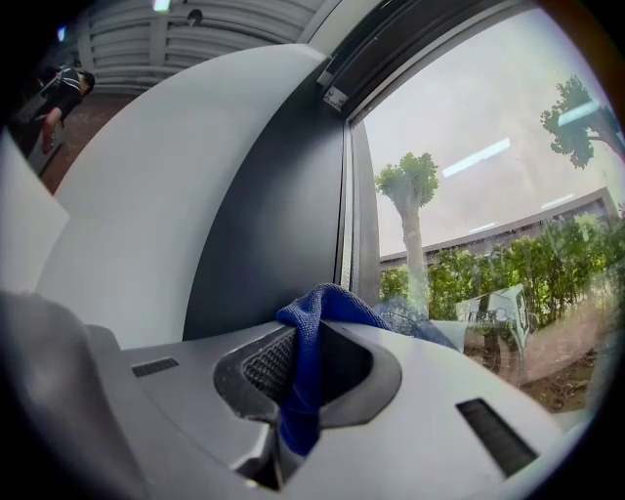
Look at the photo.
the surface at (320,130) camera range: 7.3 inches
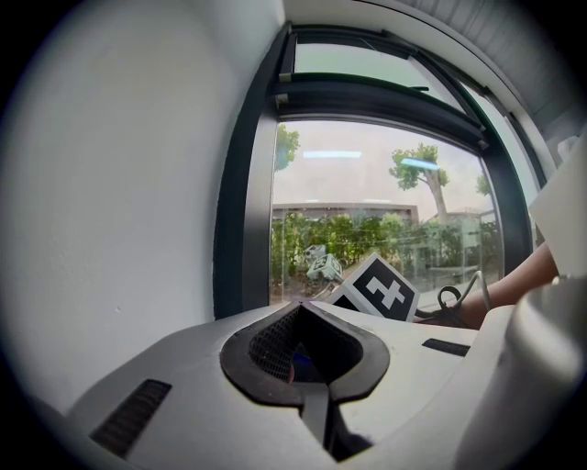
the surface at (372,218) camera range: 13.1 inches
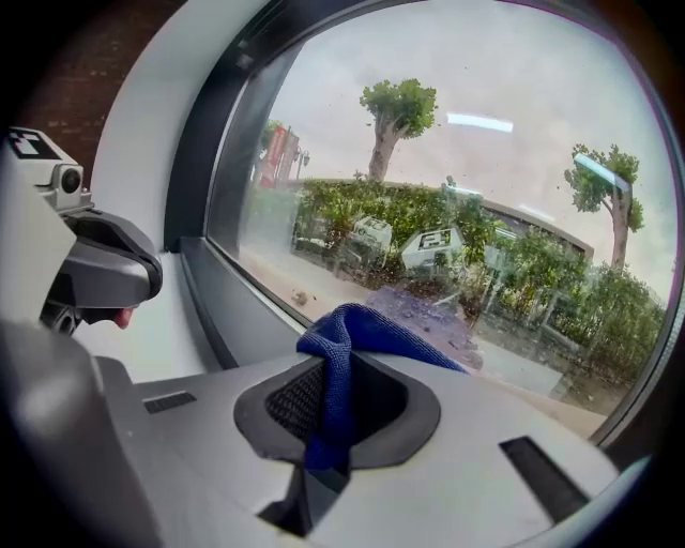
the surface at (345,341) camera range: 3.9 inches
